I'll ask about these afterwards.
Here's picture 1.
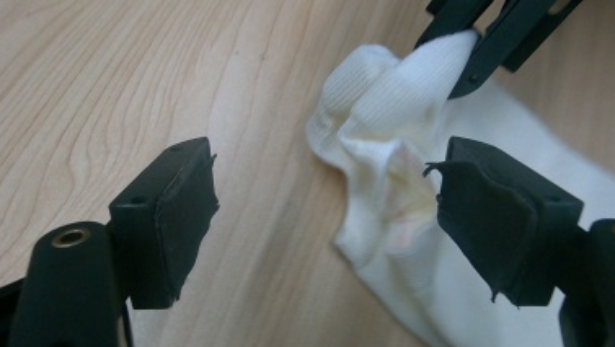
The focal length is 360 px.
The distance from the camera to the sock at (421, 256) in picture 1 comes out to thirteen centimetres.
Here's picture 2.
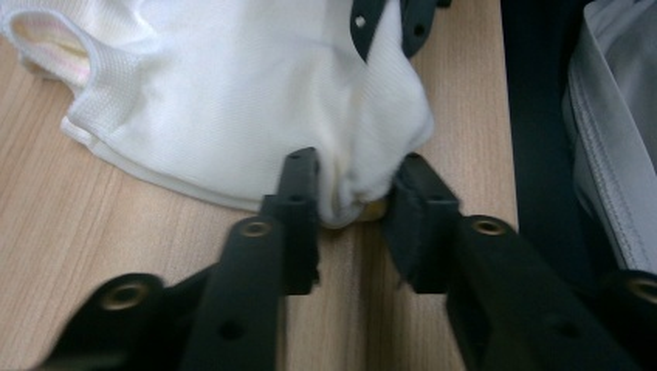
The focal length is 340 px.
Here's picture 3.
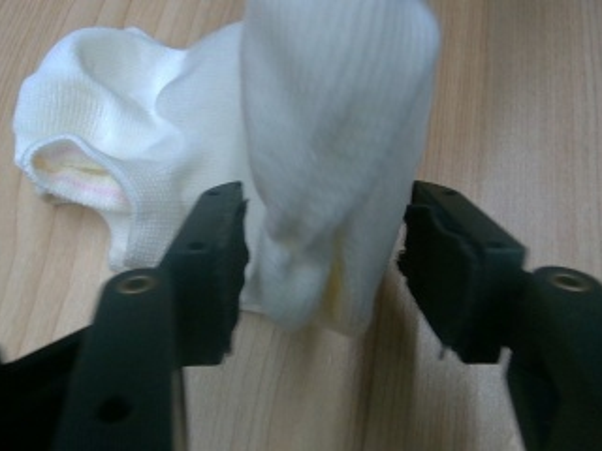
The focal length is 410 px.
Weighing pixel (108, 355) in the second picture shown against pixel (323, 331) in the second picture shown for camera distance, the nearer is pixel (108, 355) in the second picture shown.
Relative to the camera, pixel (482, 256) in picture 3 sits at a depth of seven centimetres.
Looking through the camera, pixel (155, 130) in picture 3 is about twelve centimetres away.
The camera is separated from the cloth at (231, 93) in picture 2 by eleven centimetres.
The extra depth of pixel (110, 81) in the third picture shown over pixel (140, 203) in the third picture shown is three centimetres.
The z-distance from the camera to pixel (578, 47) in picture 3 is fourteen centimetres.
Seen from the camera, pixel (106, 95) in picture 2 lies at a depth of ten centimetres.
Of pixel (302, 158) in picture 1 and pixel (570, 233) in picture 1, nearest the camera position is pixel (570, 233) in picture 1.
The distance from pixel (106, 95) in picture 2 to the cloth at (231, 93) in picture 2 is four centimetres.
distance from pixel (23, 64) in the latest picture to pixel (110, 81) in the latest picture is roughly seven centimetres
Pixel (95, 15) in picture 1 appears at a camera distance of eighteen centimetres.
